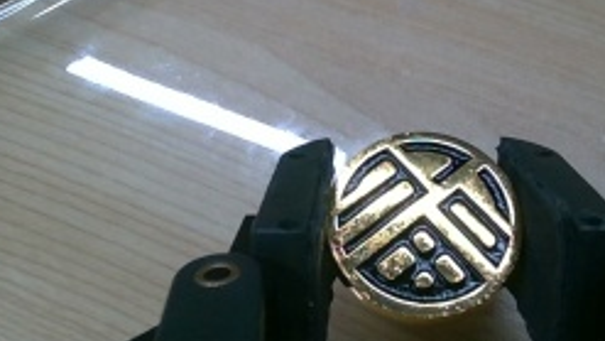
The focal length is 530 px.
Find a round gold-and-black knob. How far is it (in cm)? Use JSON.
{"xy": [422, 224], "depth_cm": 8.4}
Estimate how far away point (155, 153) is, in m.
0.135
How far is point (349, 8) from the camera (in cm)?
15.6
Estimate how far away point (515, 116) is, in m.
0.138
